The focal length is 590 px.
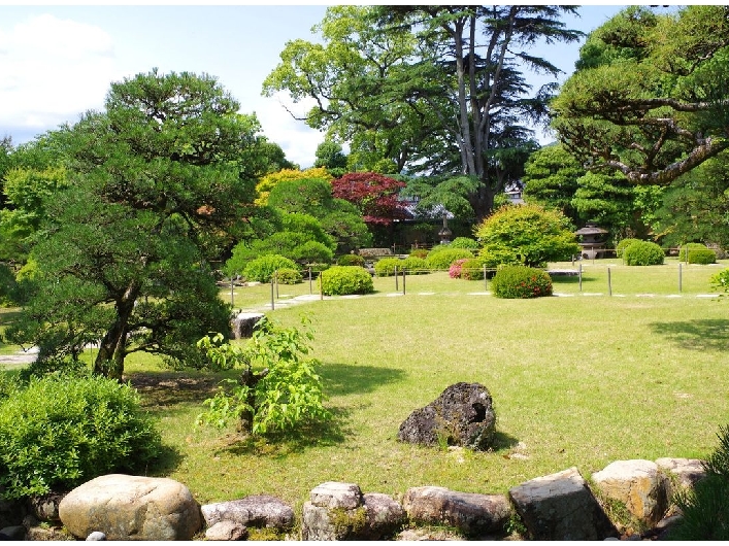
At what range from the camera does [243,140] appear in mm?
7531

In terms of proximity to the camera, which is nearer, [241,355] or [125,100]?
[241,355]

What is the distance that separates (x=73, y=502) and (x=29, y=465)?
0.65 metres

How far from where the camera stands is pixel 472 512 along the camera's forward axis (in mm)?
4334

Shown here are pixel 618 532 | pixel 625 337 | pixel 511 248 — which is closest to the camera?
pixel 618 532

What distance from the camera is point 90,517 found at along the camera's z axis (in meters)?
4.28

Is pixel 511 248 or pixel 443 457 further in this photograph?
pixel 511 248

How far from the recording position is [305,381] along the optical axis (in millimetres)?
6303

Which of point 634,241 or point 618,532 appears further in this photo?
point 634,241

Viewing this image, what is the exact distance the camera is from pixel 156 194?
6.95 meters

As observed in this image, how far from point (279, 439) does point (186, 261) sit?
231cm

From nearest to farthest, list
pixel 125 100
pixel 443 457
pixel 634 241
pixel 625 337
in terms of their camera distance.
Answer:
pixel 443 457
pixel 125 100
pixel 625 337
pixel 634 241

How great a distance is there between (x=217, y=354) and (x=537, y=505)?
3.49 m

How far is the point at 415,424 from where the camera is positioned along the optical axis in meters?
5.98

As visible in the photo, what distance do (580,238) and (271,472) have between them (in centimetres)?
3002

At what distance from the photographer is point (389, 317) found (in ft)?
46.5

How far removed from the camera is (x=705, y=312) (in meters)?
13.3

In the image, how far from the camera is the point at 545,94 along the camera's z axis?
1350 inches

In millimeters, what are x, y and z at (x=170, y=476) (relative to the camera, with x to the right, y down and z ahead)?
(-1746, 1834, 5292)

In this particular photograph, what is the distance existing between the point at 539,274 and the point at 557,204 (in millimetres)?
18613

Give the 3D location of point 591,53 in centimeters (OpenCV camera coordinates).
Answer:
(1340, -1301, 3479)

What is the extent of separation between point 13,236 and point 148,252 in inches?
704

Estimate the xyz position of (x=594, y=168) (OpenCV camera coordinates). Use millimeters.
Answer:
(4524, -2059, 11582)
